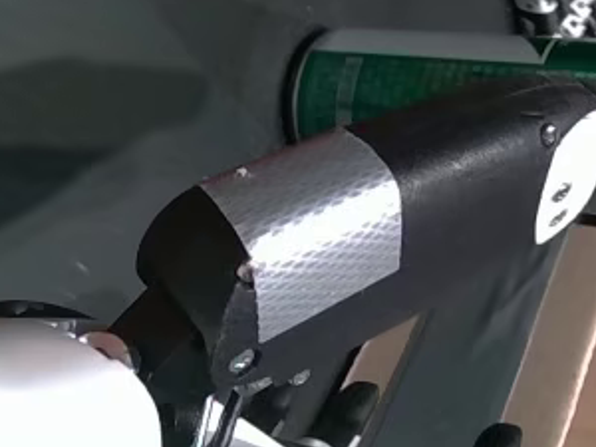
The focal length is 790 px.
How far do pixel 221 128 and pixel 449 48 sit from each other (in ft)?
0.236

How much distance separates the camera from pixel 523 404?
28.3 centimetres

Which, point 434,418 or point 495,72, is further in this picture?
point 434,418

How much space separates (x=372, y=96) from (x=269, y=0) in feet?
0.147

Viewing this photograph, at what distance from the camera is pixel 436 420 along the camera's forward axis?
0.291 m

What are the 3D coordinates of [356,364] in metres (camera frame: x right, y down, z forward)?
(0.024, 0.058, 0.320)

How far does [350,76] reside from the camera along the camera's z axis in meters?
0.240

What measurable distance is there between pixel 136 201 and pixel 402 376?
0.488 feet

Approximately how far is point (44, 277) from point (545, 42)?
14.9 centimetres

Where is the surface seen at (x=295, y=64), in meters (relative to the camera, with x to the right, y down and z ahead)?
(-0.001, -0.053, 0.260)

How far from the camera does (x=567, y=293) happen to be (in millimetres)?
311

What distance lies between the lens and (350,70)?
0.789 ft

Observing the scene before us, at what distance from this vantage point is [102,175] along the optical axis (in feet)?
0.642

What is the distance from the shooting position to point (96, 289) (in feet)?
0.655

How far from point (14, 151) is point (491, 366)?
7.83 inches

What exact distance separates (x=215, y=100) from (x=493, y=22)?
0.244 m

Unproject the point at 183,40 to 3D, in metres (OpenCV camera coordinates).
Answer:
(-0.031, -0.049, 0.213)

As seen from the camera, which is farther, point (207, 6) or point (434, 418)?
point (434, 418)

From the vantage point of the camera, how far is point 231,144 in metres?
0.238

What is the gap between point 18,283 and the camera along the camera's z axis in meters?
0.179
